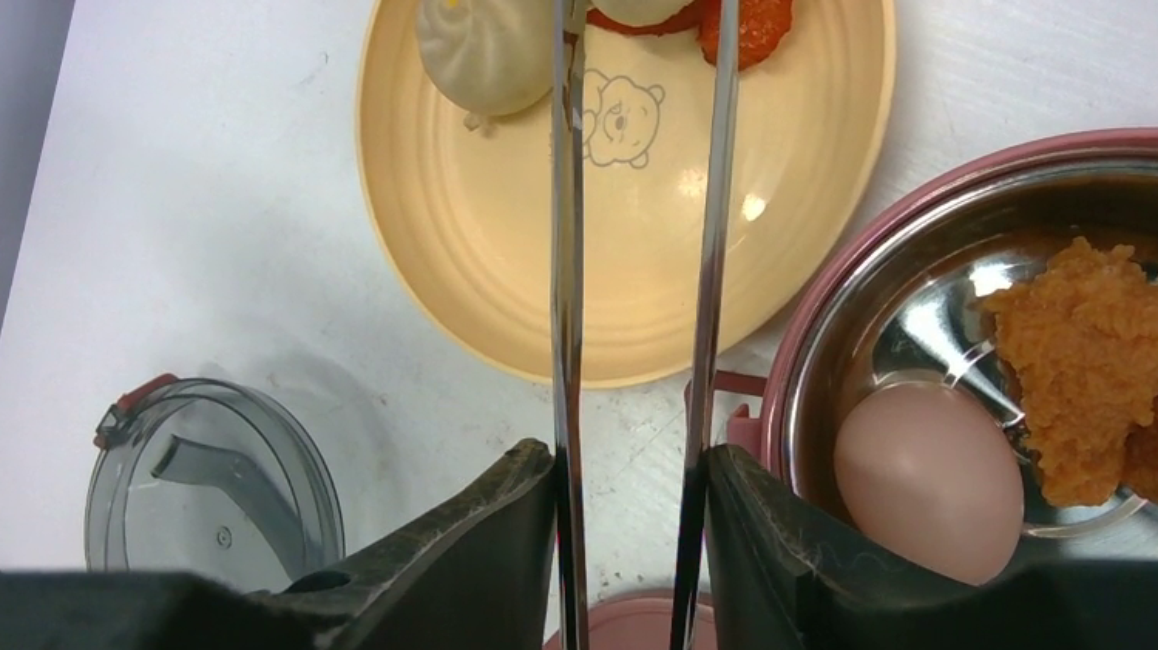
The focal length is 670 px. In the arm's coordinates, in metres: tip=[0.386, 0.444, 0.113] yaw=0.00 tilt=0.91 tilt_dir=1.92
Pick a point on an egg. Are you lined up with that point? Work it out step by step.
Egg: pixel (927, 467)
Going straight down, the gripper lands at: (734, 414)
Error right in the image ≈ 0.061 m
Error up in the image ≈ -0.008 m
Image right, in the arm's axes = (cos(yaw), sin(yaw)) = (cos(0.00), sin(0.00)) = (1.000, 0.000)
Image up, in the arm's axes = (-sin(yaw), cos(yaw)) = (0.000, 1.000)
Move = error right · image right + error up · image up = 0.061 · (1.000, 0.000) + (-0.008) · (0.000, 1.000) = (0.061, -0.008) m
New position = tip + move = (0.386, 0.444) + (0.061, -0.008) = (0.447, 0.436) m
Distance to move = √(0.061² + (-0.008)²) = 0.062 m
Lined up (within 0.02 m)? 0.062 ≥ 0.02, so no
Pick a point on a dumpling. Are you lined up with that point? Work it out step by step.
Dumpling: pixel (485, 39)
Going straight down, the gripper lands at: (734, 414)
Error right in the image ≈ -0.079 m
Error up in the image ≈ 0.127 m
Image right, in the arm's axes = (cos(yaw), sin(yaw)) = (cos(0.00), sin(0.00)) = (1.000, 0.000)
Image up, in the arm's axes = (-sin(yaw), cos(yaw)) = (0.000, 1.000)
Move = error right · image right + error up · image up = -0.079 · (1.000, 0.000) + 0.127 · (0.000, 1.000) = (-0.079, 0.127) m
New position = tip + move = (0.386, 0.444) + (-0.079, 0.127) = (0.307, 0.571) m
Distance to move = √((-0.079)² + 0.127²) = 0.150 m
Lined up (within 0.02 m)? 0.150 ≥ 0.02, so no
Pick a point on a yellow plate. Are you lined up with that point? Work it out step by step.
Yellow plate: pixel (457, 181)
Going straight down, the gripper lands at: (734, 414)
Error right in the image ≈ -0.117 m
Error up in the image ≈ 0.090 m
Image right, in the arm's axes = (cos(yaw), sin(yaw)) = (cos(0.00), sin(0.00)) = (1.000, 0.000)
Image up, in the arm's axes = (-sin(yaw), cos(yaw)) = (0.000, 1.000)
Move = error right · image right + error up · image up = -0.117 · (1.000, 0.000) + 0.090 · (0.000, 1.000) = (-0.117, 0.090) m
New position = tip + move = (0.386, 0.444) + (-0.117, 0.090) = (0.269, 0.534) m
Distance to move = √((-0.117)² + 0.090²) = 0.148 m
Lined up (within 0.02 m)? 0.148 ≥ 0.02, so no
